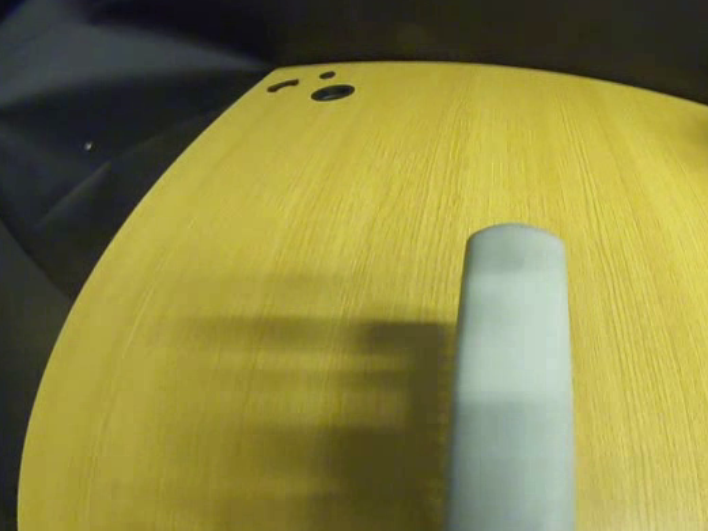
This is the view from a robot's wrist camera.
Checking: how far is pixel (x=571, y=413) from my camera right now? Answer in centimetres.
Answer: 10.6
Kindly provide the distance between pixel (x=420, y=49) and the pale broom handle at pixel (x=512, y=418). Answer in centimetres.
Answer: 63.8
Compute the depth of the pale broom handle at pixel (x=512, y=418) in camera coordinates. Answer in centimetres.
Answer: 10.4
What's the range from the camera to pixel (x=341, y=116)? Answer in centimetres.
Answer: 48.9
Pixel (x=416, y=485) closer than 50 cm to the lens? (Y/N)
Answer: Y
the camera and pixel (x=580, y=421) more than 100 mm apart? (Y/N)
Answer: Y
